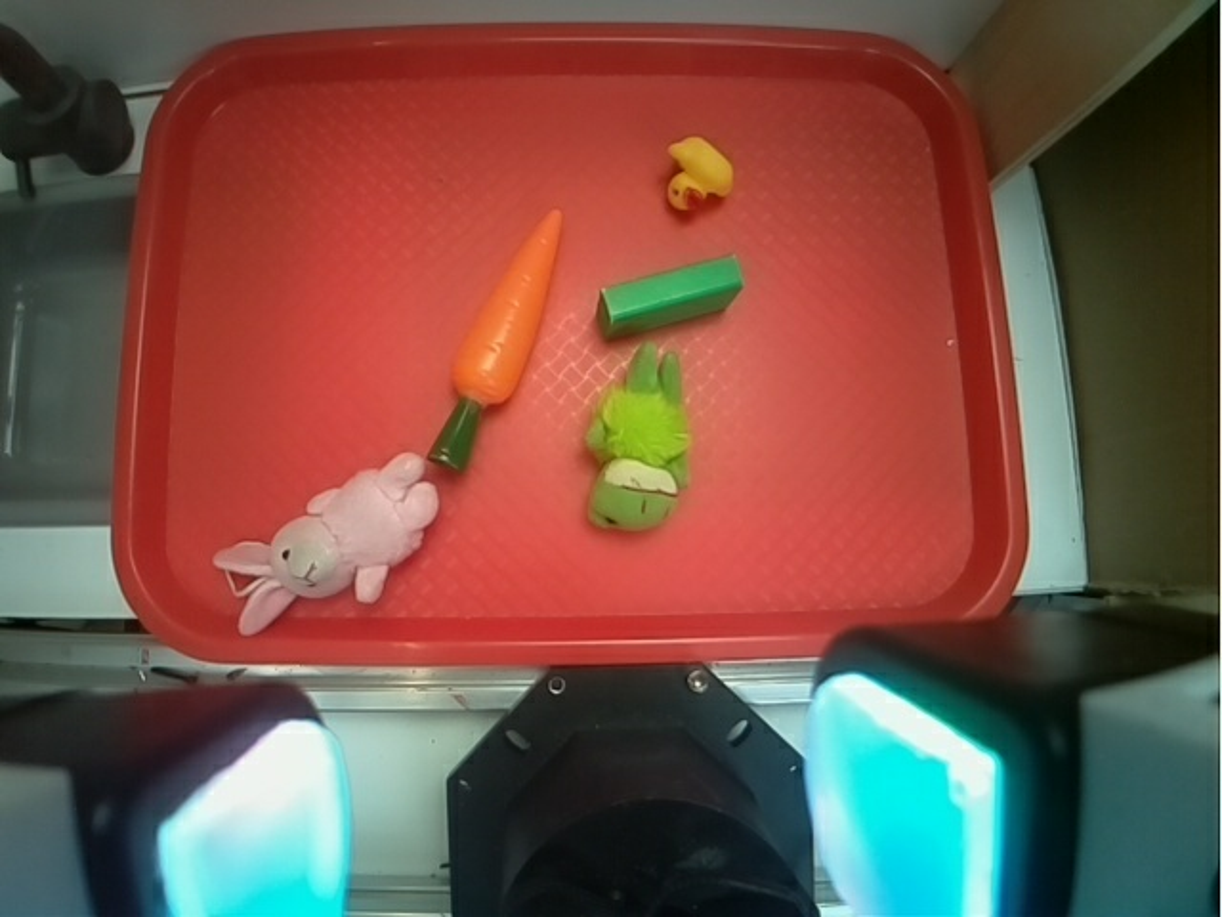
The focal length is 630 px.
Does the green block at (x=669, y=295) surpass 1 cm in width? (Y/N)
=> Y
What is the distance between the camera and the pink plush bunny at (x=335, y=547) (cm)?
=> Depth: 26.7 cm.
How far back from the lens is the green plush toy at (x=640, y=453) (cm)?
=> Estimated at 27.6 cm.
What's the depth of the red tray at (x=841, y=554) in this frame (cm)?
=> Looks like 29.9 cm.
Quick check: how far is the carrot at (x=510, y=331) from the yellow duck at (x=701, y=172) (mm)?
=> I get 120 mm.
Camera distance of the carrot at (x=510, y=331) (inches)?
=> I'd estimate 11.2 in.
